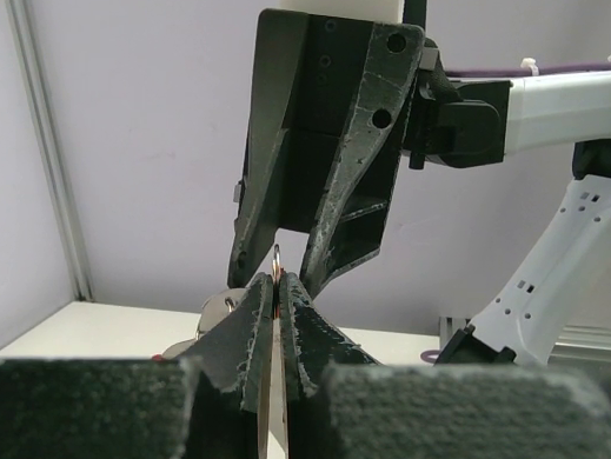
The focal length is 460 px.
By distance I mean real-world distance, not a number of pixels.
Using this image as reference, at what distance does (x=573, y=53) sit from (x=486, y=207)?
0.231 m

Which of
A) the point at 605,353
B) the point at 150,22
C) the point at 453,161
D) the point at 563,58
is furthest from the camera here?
the point at 150,22

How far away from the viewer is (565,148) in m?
0.656

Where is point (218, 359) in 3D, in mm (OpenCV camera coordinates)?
(-15, 22, 79)

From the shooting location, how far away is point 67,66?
79.7cm

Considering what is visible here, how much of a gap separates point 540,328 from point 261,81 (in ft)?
1.179

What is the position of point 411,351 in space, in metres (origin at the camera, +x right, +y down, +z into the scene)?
(0.156, 0.181, 0.694)

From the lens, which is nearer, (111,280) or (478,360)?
(478,360)

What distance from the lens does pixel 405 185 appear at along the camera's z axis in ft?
2.377

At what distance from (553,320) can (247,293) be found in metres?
0.396

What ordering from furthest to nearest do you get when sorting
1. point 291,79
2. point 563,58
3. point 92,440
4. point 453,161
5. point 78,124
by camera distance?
point 78,124, point 563,58, point 453,161, point 291,79, point 92,440

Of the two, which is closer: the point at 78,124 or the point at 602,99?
the point at 602,99

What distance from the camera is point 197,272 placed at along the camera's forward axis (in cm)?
87.9

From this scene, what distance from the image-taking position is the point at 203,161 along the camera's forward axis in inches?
31.42

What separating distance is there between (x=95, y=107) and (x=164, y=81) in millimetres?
153

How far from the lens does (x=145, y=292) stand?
92.8cm

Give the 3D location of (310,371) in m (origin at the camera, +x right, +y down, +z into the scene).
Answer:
(0.001, 0.022, 0.072)

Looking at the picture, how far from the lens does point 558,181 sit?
67.2 cm

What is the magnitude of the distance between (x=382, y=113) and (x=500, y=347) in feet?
1.056

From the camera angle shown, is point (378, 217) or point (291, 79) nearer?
point (291, 79)

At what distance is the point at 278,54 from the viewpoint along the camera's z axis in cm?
19.8

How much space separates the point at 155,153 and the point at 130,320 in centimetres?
30.6

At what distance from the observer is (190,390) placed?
33 millimetres
